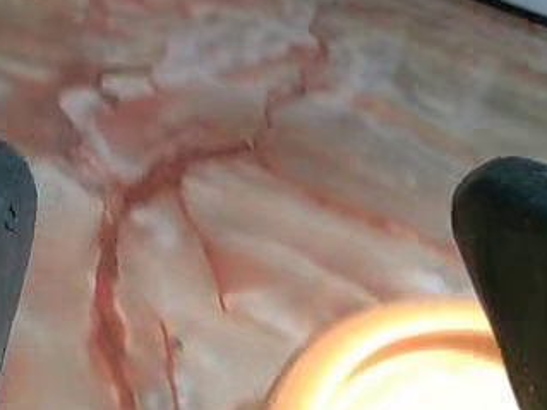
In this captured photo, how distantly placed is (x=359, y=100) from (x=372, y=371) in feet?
0.909

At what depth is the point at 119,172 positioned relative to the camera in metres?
0.275

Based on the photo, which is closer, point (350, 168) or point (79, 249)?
point (79, 249)

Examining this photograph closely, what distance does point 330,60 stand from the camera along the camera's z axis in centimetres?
44.1

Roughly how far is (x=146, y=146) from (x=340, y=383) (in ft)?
0.595

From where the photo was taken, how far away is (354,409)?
139mm

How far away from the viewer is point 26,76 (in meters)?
0.313

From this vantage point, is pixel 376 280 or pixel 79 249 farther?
pixel 376 280

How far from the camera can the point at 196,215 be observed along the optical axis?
26.9 cm

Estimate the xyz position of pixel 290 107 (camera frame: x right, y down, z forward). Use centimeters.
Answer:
(0.9, -5.2, 37.1)

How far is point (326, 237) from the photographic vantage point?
28.5 cm

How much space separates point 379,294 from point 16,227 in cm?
19.3

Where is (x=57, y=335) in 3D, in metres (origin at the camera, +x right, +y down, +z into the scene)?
(-0.063, 0.038, 0.200)

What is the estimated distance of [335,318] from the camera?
0.810ft

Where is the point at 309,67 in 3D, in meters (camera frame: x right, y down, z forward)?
(0.021, -0.083, 0.422)

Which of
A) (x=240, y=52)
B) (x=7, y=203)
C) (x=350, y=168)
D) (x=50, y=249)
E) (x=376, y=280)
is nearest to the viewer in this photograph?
(x=7, y=203)

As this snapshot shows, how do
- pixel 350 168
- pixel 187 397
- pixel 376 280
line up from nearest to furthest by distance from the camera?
1. pixel 187 397
2. pixel 376 280
3. pixel 350 168

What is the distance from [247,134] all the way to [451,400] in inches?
8.04

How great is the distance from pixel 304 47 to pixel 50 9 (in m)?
0.162

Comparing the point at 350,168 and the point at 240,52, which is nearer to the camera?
the point at 350,168

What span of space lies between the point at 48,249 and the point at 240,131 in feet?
0.432

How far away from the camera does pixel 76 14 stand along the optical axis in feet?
1.263

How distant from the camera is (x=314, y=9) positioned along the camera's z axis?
1.687 feet
